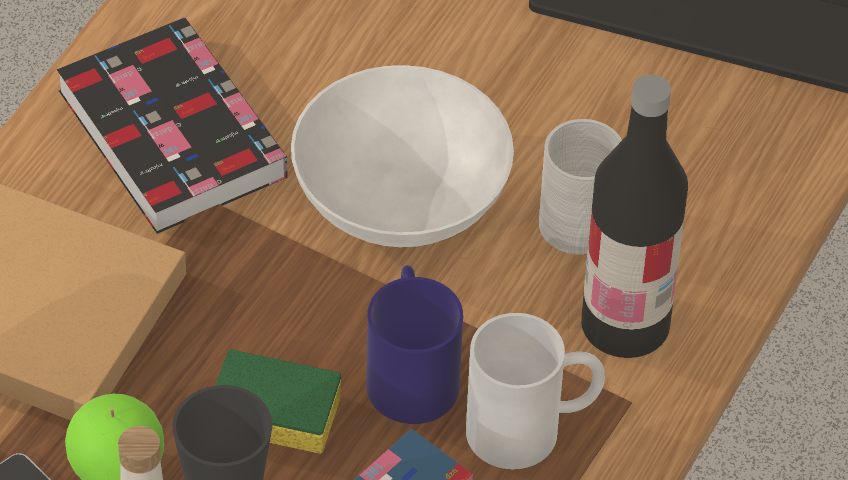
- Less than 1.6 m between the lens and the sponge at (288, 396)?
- no
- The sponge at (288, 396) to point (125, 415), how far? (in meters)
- It's about 0.14 m.
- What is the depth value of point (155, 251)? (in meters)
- Roughly 2.90 m.
